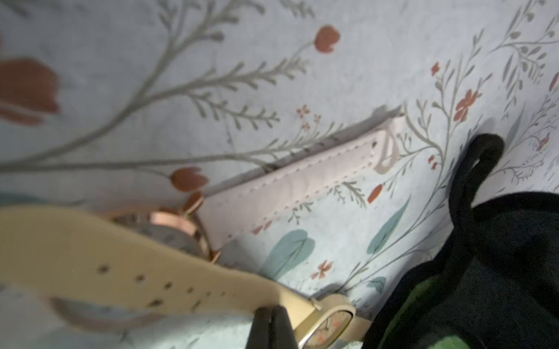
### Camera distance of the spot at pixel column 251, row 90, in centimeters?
Depth: 5.8 cm.

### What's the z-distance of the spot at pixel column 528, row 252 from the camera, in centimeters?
I'd say 12.5 cm.

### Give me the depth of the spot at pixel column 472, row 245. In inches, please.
About 5.2 in.

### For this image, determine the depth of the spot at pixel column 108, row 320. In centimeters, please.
Depth: 6.3 cm.

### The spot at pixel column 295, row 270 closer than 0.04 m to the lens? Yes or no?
no

